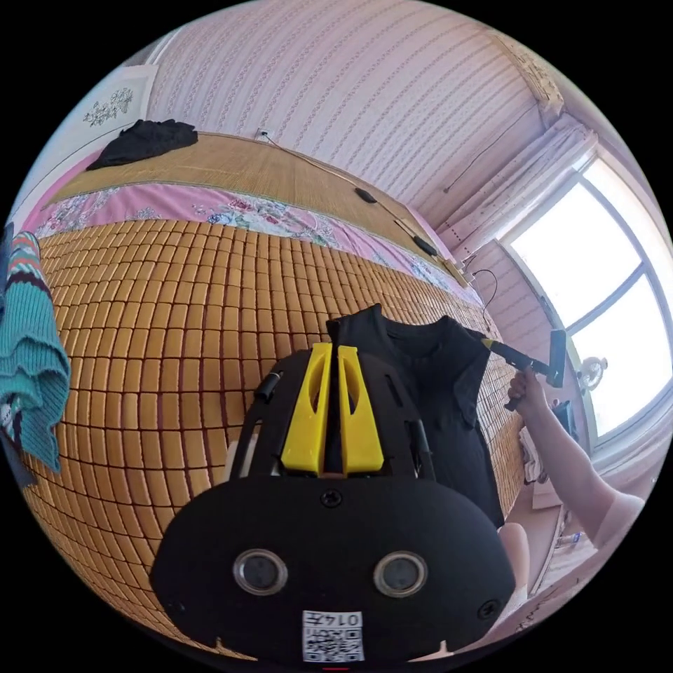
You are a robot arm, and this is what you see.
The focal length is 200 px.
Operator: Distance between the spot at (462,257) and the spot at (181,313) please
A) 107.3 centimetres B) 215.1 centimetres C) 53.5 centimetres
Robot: B) 215.1 centimetres
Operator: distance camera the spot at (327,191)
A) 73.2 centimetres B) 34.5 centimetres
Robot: A) 73.2 centimetres
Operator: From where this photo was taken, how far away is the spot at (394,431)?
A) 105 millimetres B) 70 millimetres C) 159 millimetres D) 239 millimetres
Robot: B) 70 millimetres
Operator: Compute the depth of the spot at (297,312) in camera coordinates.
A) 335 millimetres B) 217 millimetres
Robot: A) 335 millimetres
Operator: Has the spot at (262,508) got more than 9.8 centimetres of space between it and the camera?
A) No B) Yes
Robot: A) No
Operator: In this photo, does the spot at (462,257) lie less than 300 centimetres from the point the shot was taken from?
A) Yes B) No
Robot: A) Yes
